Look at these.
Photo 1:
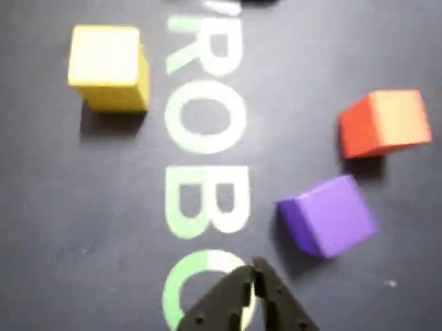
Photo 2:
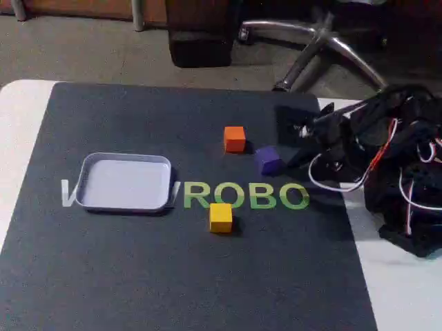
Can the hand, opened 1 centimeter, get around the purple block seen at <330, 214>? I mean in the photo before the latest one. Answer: no
